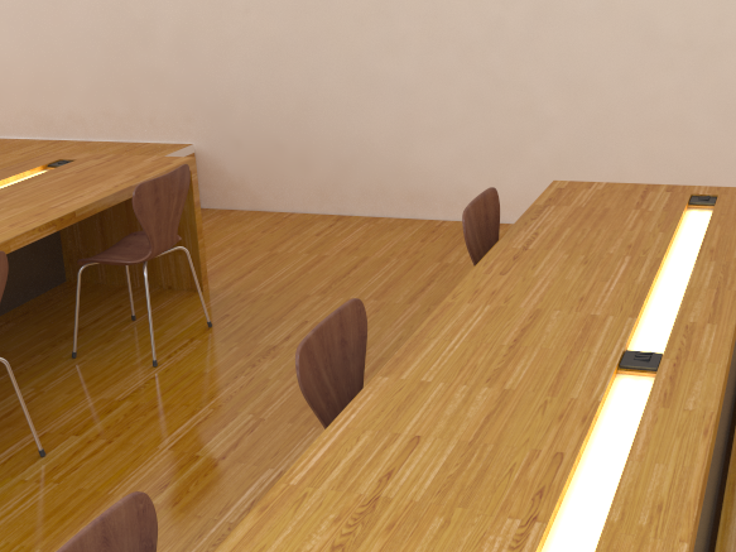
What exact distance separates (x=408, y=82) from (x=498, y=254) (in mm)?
2585

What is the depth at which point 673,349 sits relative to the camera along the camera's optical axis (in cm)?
259

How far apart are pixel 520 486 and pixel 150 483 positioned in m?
1.68

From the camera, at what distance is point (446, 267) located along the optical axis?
5.18m

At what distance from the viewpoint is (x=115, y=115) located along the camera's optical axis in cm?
649

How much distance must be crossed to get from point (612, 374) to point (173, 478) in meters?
1.53

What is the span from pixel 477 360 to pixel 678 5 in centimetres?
315

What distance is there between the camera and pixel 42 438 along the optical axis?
3766 millimetres

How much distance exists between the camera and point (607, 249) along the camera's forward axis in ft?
10.9

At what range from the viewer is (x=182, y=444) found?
144 inches

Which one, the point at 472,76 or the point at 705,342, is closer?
the point at 705,342

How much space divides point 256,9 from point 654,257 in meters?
3.35

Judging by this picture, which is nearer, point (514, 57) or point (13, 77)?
point (514, 57)

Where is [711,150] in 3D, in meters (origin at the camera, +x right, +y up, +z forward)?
(1.65, 0.60, 5.28)

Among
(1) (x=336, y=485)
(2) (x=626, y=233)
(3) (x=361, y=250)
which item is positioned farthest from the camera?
(3) (x=361, y=250)

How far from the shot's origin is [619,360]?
2.55 metres

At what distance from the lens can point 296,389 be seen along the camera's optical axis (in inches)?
157

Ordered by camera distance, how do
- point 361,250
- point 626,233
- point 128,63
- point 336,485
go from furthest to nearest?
1. point 128,63
2. point 361,250
3. point 626,233
4. point 336,485

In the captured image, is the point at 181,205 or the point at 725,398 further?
the point at 181,205

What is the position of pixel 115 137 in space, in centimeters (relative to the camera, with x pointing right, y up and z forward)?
(-146, 81, 653)

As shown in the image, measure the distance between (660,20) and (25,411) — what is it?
3.34 metres

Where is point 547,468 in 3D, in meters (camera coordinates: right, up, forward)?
(0.34, -0.36, 2.11)

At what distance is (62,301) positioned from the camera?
16.6 feet
